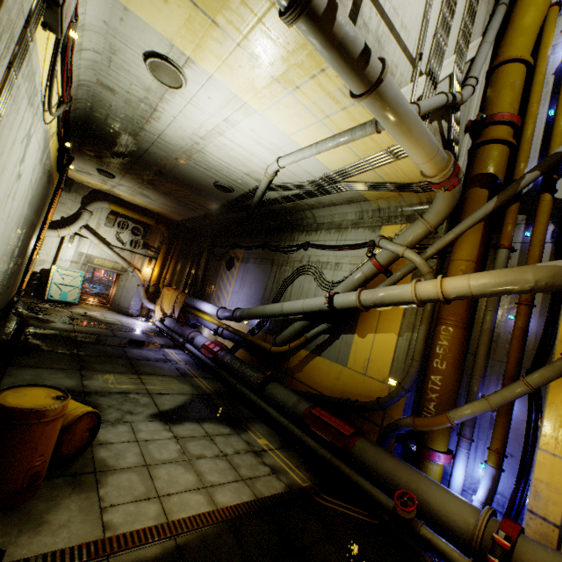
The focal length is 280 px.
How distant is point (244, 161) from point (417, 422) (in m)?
8.22

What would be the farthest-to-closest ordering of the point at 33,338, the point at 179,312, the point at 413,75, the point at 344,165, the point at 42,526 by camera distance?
the point at 179,312 > the point at 33,338 > the point at 344,165 > the point at 413,75 > the point at 42,526

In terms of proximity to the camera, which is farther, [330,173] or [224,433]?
[330,173]

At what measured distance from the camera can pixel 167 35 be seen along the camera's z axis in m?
4.89

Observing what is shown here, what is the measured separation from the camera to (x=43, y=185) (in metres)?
7.94

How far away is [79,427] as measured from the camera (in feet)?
14.2

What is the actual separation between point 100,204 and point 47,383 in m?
13.9

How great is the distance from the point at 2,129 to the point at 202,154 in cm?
626

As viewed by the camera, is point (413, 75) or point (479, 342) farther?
point (479, 342)

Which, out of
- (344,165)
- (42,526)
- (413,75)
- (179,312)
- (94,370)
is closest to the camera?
(42,526)

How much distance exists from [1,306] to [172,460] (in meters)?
7.32

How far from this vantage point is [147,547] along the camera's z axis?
3.32 metres

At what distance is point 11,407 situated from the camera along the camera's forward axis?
326cm

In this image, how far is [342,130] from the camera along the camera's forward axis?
19.8ft

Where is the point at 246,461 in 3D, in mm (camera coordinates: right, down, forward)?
(-696, 3620, 5637)

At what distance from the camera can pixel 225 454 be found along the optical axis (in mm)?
5680

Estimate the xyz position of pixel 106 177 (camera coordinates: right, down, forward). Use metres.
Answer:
(-8.93, -5.29, 14.40)

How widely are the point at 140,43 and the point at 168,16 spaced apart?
106 cm

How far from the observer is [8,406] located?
10.7ft

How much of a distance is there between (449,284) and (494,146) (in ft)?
12.6

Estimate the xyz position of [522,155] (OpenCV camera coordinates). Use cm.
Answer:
(555, -288, 646)

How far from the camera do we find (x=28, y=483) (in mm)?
3426
